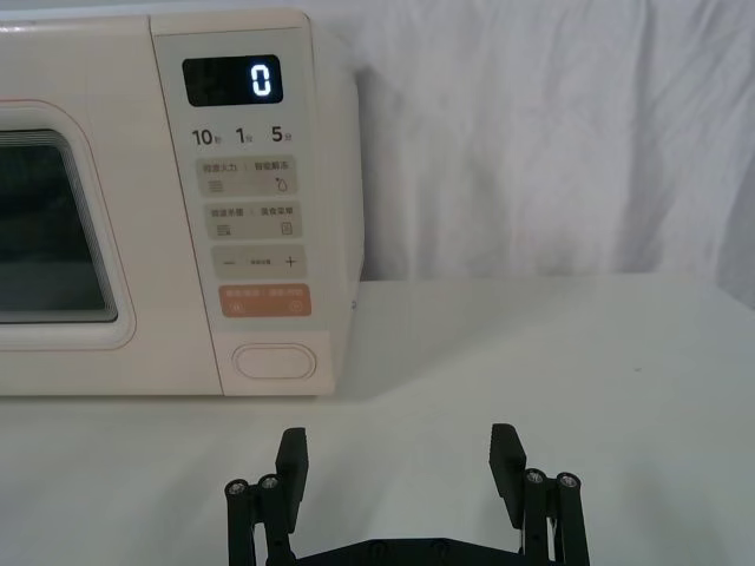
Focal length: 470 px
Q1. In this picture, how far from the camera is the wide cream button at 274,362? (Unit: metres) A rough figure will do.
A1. 0.31 m

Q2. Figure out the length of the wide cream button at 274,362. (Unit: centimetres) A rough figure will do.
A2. 6 cm

